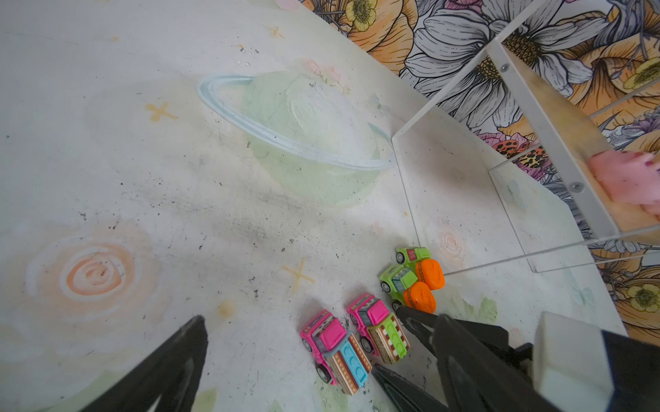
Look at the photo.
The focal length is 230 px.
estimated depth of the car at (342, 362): 162 mm
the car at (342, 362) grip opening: 38 mm
